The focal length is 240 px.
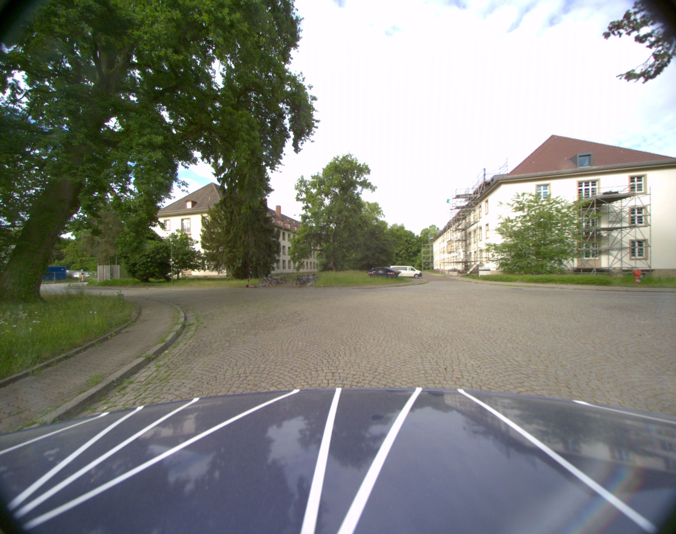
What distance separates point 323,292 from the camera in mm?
17300

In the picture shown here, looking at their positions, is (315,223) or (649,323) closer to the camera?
(649,323)

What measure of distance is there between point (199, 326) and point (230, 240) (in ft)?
71.0

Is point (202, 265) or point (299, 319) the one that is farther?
point (202, 265)

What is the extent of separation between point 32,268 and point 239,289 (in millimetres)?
12885

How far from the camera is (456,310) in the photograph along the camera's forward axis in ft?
29.1

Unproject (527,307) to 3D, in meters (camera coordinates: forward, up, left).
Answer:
(9.11, -1.44, -7.21)

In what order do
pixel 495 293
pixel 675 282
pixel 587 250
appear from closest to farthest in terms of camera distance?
pixel 495 293 < pixel 675 282 < pixel 587 250

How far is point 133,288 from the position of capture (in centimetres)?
2487

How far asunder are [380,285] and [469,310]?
1312 cm

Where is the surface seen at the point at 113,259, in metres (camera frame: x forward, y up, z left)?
(69.17, 2.87, 65.79)

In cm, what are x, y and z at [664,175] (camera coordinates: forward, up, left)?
(2502, 997, -3426)

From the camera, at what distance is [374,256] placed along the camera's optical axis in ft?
180

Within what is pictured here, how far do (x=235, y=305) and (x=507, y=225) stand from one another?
25.6m

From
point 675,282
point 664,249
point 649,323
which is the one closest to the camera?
point 649,323

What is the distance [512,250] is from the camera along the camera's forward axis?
23683 mm

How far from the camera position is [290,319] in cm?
824

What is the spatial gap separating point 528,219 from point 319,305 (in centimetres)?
2424

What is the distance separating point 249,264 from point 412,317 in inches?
1116

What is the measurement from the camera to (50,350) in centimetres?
455

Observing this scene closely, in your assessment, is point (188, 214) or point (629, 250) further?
point (188, 214)

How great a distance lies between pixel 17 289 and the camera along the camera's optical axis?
9.69m

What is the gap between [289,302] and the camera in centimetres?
1238
